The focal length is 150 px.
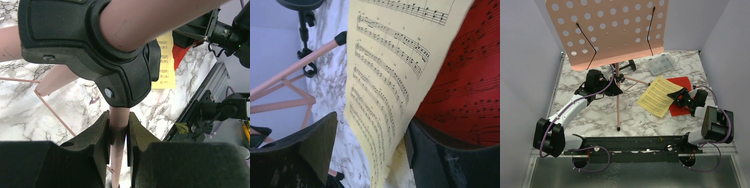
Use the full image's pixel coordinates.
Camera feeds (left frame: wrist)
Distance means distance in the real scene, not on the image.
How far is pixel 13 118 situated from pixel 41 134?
4.7 cm

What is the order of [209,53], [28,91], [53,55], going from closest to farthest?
[53,55] → [28,91] → [209,53]

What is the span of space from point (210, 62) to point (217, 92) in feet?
0.448

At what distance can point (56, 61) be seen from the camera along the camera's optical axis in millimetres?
70

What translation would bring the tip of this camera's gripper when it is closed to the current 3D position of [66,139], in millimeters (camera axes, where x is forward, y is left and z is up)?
(125, 101, -59)

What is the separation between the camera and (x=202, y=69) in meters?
0.593

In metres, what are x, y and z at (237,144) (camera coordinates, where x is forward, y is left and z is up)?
(0.720, -0.532, -0.232)

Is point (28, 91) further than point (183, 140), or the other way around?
point (183, 140)

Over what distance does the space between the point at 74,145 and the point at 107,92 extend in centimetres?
2.9

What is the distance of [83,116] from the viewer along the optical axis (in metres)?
0.296

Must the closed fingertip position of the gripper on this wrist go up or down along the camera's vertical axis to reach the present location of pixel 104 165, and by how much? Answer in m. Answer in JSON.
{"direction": "down", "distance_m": 0.023}

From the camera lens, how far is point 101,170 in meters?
0.078

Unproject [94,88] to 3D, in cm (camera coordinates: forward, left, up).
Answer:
(31.6, 6.6, 1.6)

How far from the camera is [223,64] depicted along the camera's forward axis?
2.301ft

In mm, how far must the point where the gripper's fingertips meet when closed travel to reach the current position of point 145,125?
254

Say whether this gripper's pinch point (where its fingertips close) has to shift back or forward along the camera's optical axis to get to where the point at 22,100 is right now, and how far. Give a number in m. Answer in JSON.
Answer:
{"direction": "forward", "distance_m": 0.091}

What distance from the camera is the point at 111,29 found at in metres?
0.052

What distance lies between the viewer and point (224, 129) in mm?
654

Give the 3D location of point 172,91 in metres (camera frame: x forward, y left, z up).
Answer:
(0.468, -0.141, 0.012)

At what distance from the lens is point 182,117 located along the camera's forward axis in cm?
48.6

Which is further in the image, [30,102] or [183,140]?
[183,140]

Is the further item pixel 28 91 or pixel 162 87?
pixel 162 87

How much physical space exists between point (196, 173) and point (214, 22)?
0.429 meters

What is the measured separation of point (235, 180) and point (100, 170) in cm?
6.1

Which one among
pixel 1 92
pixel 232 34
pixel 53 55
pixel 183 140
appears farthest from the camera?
pixel 183 140

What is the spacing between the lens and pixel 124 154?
0.345m

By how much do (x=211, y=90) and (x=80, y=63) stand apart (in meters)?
0.667
